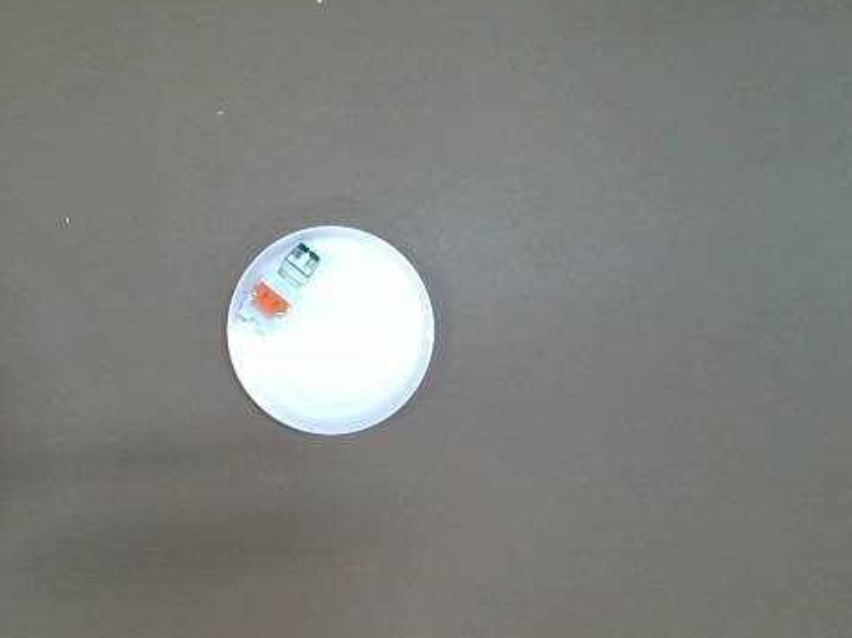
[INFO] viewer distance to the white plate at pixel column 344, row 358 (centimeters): 64.0
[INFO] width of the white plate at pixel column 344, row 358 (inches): 7.3
